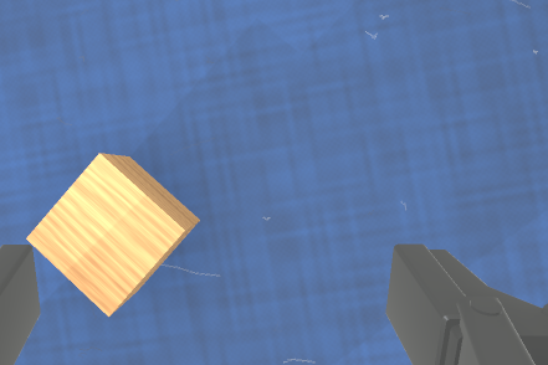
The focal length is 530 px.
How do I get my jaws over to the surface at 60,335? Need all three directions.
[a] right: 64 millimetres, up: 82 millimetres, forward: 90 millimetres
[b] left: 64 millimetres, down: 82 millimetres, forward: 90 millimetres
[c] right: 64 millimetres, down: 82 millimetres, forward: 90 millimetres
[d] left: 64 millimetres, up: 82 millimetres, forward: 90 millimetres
b
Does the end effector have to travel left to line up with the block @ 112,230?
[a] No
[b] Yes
b
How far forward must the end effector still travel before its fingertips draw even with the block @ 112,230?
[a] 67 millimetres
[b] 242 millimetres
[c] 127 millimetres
a
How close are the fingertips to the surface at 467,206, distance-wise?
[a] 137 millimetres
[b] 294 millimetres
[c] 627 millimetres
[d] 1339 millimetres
a
